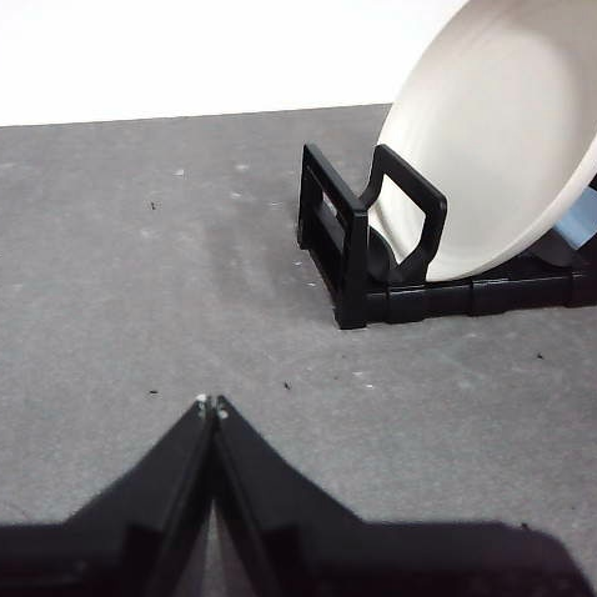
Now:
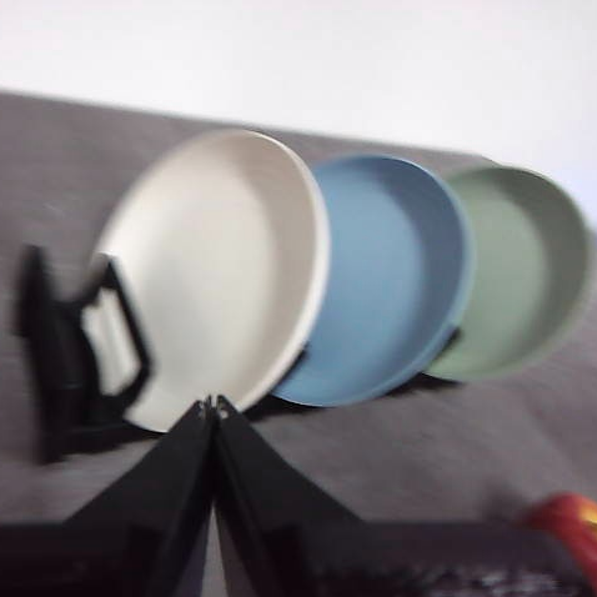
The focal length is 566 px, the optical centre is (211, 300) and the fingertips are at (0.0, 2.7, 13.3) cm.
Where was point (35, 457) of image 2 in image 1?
[335, 324]
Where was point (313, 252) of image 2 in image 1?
out of view
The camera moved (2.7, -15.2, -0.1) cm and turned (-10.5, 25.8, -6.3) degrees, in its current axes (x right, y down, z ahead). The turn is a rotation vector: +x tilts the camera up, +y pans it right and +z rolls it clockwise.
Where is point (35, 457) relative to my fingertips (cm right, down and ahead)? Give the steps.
Same point in image 1: (335, 324)
Lens distortion: small
With the camera's turn undone = (335, 324) rotated by (10.5, -25.8, 6.3) degrees = (78, 217)
Shift in y = 217 - 457 = -240 px
Pixels from centre = 217 - 300 = -83 px
Depth = (focal length * move down - pixels from centre * move ahead) / shift = (566 * (-15.2) - (-83) * (-0.1)) / (-240) = (-8603.2 - 8.3) / (-240) = -8611.5 / (-240) = 35.9 cm
Right of the camera = (x - centre x) * depth / focal length = (35 - 211) * 35.9 / 566 = -11.2 cm
Down from the camera = (y - centre y) * depth / focal length = (457 - 300) * 35.9 / 566 = 10.0 cm
Offset = (right, down, depth) - fingertips = (-11.2, 10.0, 35.9) - (0.0, 2.7, 13.3) = (-11.2, 7.3, 22.6) cm
Between the fingers? no
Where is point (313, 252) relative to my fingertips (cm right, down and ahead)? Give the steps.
Same point in image 1: out of view, so can't triangulate
Estimated depth: about 32.0 cm
Right of the camera = (x - centre x) * depth / focal length = (313 - 211) * 32.0 / 566 = 5.8 cm
Down from the camera = (y - centre y) * depth / focal length = (252 - 300) * 32.0 / 566 = -2.7 cm
Offset = (right, down, depth) - fingertips = (5.8, -2.7, 32.0) - (0.0, 2.7, 13.3) = (5.8, -5.4, 18.7) cm
Between the fingers? no
